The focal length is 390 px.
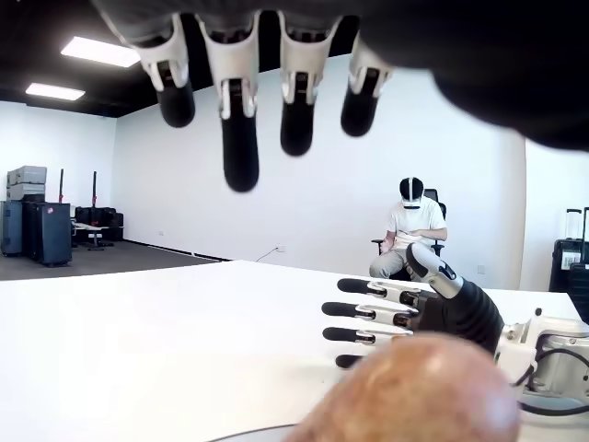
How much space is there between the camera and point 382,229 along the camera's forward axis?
11.913ft

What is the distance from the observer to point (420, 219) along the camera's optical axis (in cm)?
243.0

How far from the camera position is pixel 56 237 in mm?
3841

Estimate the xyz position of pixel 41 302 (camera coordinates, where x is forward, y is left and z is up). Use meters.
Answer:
(0.422, 0.341, -0.109)

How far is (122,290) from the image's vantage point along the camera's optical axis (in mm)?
547

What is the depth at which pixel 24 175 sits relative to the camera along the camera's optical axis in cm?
406.7

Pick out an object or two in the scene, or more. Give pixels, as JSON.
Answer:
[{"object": "seated person", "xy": [410, 226]}]

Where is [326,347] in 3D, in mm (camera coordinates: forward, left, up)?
(376, -34, -127)

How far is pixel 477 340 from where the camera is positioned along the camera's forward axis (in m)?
0.231

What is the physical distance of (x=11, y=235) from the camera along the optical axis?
3.935 metres

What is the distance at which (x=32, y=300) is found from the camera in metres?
0.420
